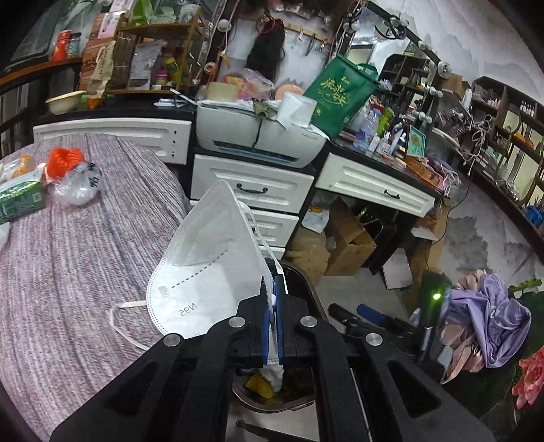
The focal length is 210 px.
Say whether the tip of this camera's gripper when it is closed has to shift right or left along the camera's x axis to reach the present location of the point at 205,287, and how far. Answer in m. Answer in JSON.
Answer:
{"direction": "left", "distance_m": 0.054}

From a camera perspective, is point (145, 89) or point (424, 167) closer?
point (145, 89)

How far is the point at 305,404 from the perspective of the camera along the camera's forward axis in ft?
0.77

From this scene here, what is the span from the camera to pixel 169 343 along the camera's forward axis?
6.2cm

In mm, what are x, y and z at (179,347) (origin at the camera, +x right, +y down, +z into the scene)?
(-34, 43, 61)

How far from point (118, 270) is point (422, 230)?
158.3 centimetres

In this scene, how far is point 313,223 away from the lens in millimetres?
1073

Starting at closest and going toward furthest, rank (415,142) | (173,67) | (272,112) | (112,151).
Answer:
(112,151)
(272,112)
(173,67)
(415,142)

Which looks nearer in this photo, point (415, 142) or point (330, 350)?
point (330, 350)

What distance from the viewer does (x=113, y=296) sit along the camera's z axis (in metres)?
0.13

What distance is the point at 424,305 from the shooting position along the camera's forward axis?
0.503 feet

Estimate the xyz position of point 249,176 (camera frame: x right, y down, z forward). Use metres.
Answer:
(-0.079, -0.178, 0.702)

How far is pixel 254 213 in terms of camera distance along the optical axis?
786mm

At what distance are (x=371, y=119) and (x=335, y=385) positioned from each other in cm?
89.8

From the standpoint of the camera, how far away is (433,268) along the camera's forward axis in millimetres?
1265

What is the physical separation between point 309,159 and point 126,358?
700mm

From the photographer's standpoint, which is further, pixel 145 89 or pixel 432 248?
pixel 432 248

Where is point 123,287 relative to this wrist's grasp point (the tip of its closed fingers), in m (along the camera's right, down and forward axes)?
(-0.130, 0.017, 0.013)

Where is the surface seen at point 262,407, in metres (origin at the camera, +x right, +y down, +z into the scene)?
(-0.014, 0.255, 0.216)

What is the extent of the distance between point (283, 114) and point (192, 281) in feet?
1.78

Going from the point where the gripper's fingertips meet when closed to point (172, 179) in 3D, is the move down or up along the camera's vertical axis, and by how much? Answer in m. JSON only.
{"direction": "up", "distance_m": 0.110}

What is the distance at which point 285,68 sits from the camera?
2.576 ft

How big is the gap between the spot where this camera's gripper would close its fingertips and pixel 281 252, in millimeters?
817

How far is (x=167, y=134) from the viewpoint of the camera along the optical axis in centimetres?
54.3

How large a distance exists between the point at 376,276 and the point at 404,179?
2.643 feet

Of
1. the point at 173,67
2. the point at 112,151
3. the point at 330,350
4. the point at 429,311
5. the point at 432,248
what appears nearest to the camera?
the point at 330,350

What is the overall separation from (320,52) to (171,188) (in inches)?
39.50
